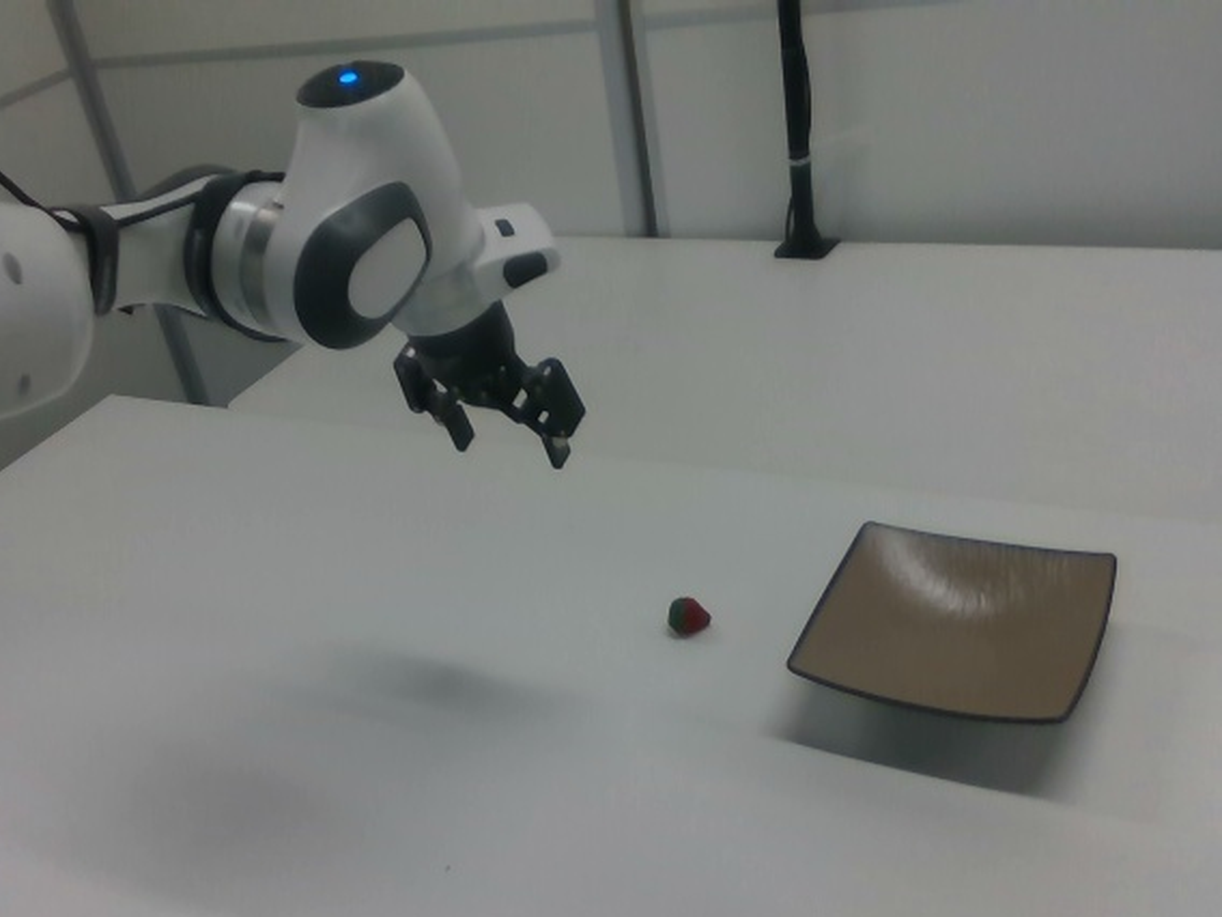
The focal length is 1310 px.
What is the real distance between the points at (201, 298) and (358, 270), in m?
0.120
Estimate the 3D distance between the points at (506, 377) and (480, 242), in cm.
11.4
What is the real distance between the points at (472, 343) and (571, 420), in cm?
10.6
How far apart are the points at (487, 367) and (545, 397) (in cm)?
4.9
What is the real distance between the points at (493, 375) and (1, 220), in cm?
42.1
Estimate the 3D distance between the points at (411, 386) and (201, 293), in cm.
23.2
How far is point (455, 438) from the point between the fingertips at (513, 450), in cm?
4.9
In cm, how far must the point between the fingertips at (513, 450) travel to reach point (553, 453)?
5.3
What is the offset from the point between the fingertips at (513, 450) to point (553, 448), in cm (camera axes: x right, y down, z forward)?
3.3, 0.1, -4.3
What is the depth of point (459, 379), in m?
0.954
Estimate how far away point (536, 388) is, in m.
0.957
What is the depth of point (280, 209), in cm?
79.3
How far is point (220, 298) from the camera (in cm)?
82.5
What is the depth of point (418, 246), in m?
0.823
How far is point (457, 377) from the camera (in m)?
0.952
